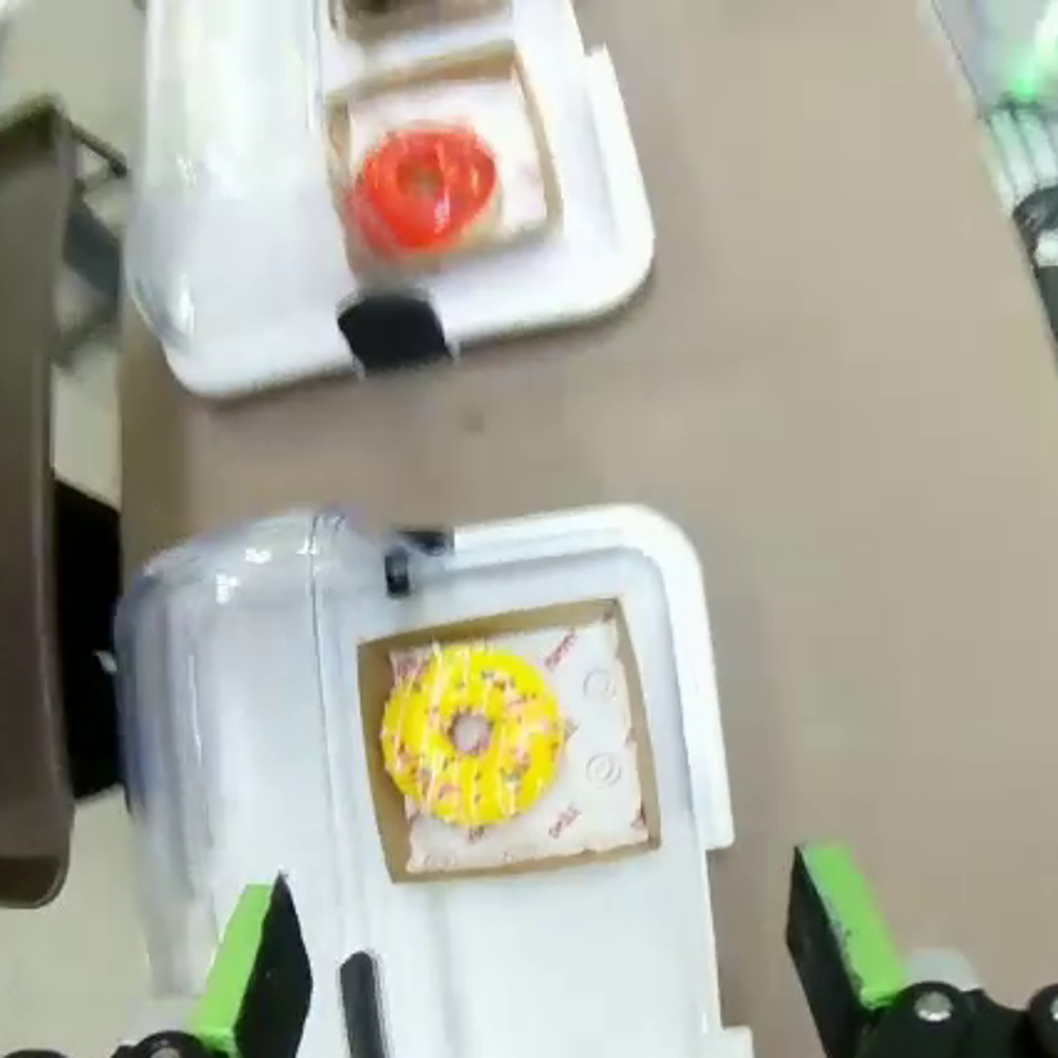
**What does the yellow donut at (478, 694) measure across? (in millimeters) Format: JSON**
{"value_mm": 91}

